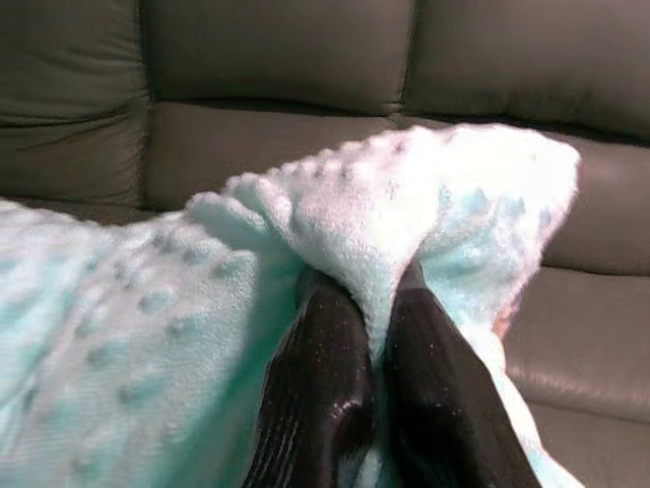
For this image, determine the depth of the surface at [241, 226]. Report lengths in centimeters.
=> The surface at [241, 226] sits 11.8 cm from the camera.
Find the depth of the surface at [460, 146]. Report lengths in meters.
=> The range from the camera to the surface at [460, 146] is 0.126 m.
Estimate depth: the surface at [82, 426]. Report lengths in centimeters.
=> The distance from the camera to the surface at [82, 426] is 9.1 cm.
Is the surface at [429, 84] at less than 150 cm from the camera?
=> yep
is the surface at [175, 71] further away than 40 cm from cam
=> yep
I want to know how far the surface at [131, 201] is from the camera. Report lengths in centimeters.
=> The estimated depth of the surface at [131, 201] from the camera is 96.4 cm.
